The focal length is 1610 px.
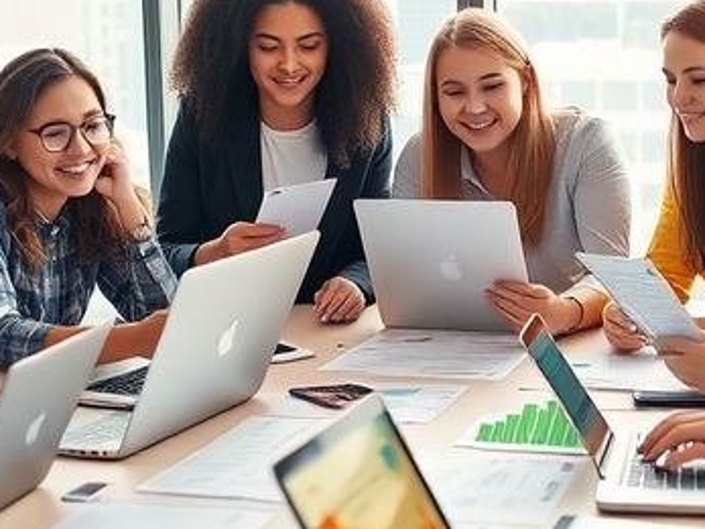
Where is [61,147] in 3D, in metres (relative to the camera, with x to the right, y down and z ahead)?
(-0.52, -0.21, 2.91)

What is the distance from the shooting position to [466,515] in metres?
1.81

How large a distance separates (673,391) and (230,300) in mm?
675

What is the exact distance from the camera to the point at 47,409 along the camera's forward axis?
1863mm

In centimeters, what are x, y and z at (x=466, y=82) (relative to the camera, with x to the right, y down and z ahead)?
(23, -36, 321)

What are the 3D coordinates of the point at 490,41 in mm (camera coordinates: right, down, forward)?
(278, -447, 3228)

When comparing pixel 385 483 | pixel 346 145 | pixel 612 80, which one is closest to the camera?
pixel 385 483

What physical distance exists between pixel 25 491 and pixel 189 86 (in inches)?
72.9

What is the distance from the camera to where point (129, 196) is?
10.1 ft

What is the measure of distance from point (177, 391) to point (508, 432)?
445mm

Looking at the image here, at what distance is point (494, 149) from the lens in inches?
130

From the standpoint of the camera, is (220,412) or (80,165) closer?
(220,412)

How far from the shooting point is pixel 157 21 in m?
4.96

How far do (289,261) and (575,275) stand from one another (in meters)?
1.03

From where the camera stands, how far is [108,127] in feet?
9.79

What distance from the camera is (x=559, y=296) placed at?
9.73 ft

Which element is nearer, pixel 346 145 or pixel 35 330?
pixel 35 330

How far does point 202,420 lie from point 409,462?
823 millimetres

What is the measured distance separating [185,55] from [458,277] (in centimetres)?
110

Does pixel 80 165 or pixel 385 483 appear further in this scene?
pixel 80 165

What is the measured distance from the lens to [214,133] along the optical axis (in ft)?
11.8

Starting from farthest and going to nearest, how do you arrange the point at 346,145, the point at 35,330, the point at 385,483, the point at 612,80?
the point at 612,80
the point at 346,145
the point at 35,330
the point at 385,483

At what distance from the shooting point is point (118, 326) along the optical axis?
2.74 meters
